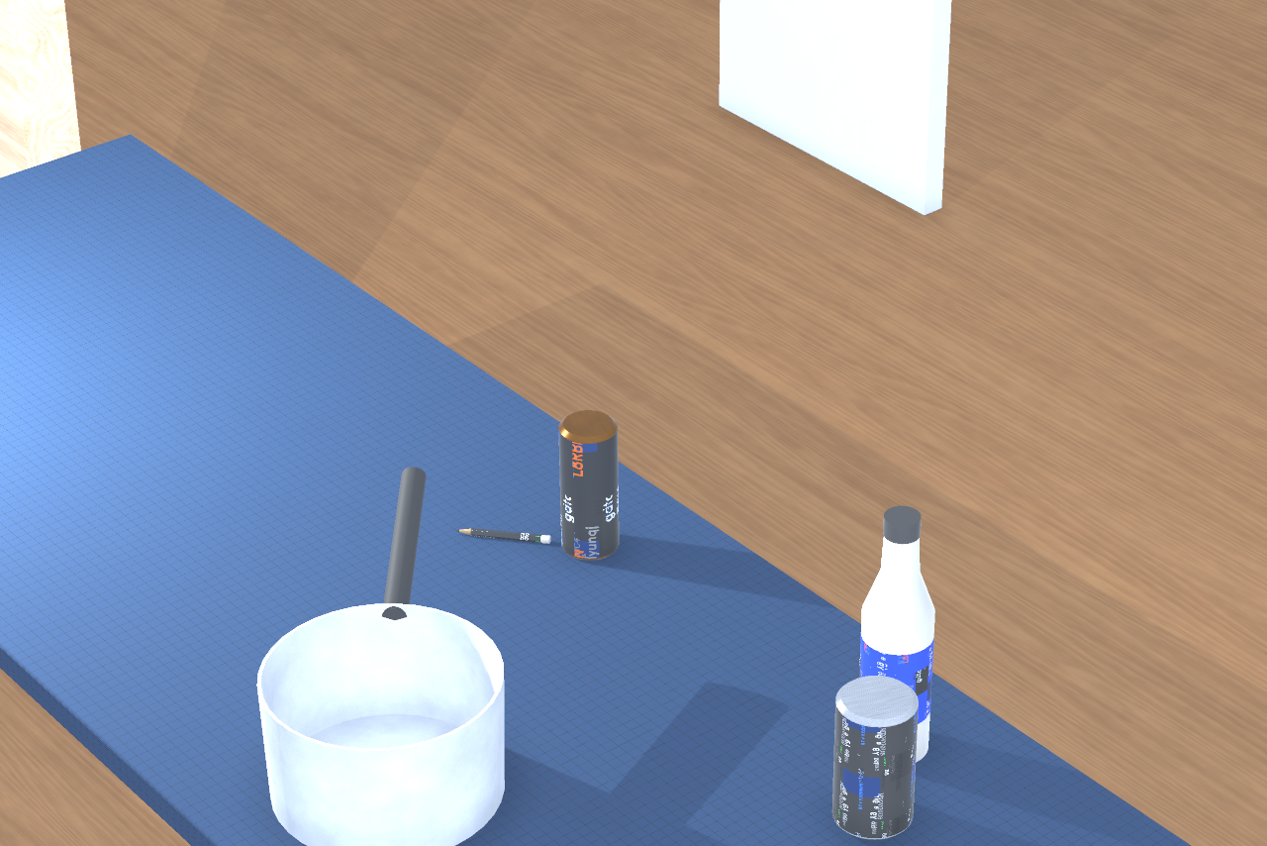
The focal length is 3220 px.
does the camera sit more than 4.3 m from the pencil near [507, 535]
(yes/no)
=> No
How far from the pot near [385, 702] is the point at [341, 636] in m?
=> 0.08
How far away does the pot near [385, 702] sit from the point where this was shot in m?
=> 2.74
Please determine how far apart the pencil near [507, 535] and the can near [874, 757] are. Use m.
=> 0.54
